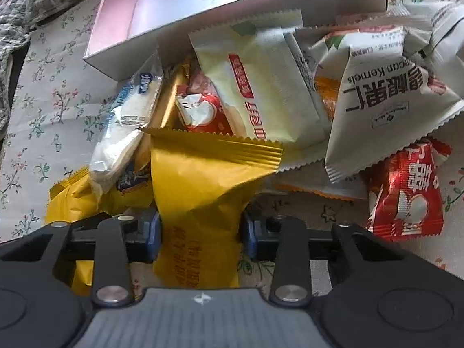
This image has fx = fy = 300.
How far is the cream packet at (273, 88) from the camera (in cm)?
15.3
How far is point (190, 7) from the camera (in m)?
0.277
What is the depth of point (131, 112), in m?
0.211
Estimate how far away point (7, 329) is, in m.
0.039
